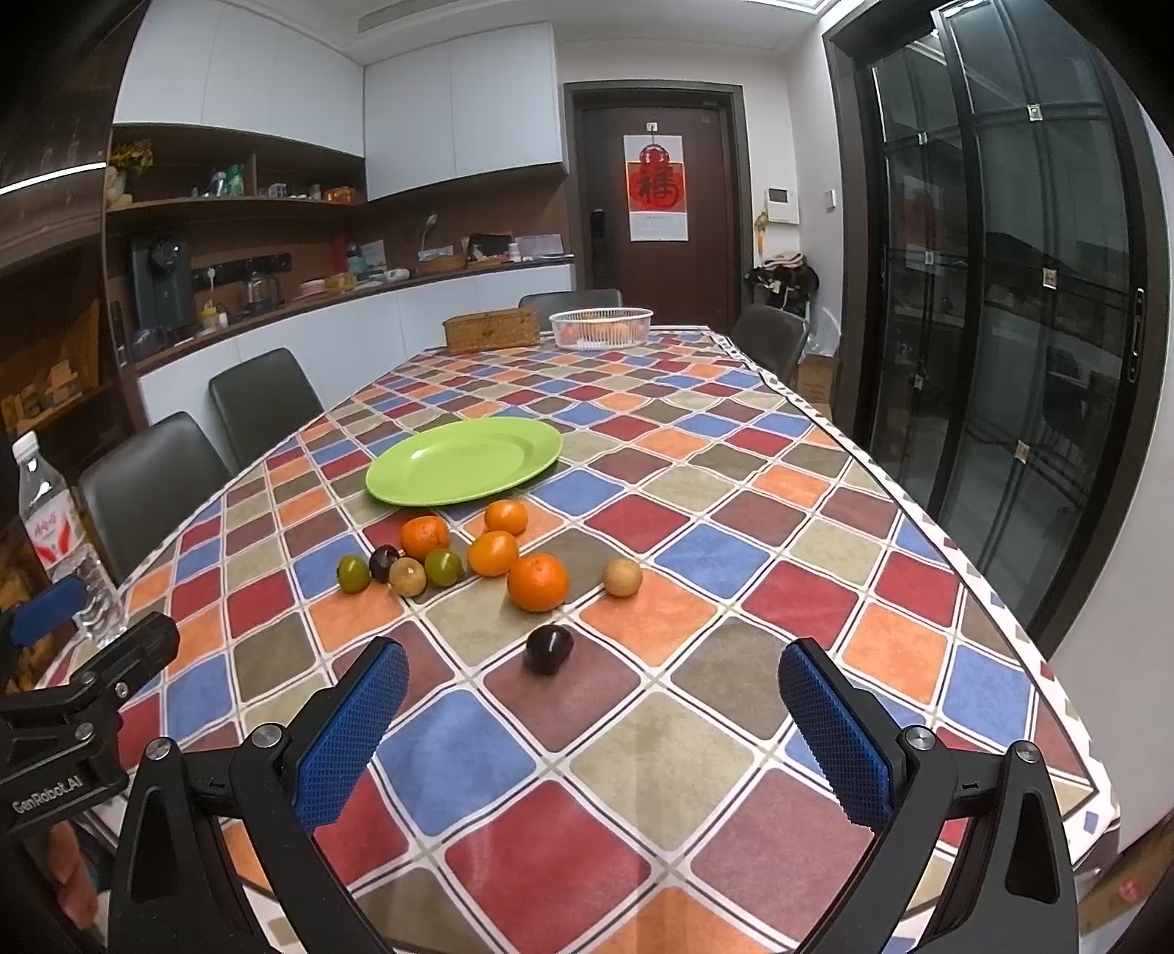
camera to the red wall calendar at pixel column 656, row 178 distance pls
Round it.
2.06 m
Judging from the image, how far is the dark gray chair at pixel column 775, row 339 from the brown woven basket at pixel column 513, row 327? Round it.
0.66 m
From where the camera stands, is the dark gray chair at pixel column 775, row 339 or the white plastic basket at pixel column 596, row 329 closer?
the dark gray chair
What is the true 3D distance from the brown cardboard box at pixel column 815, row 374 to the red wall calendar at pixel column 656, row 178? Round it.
1.41 m
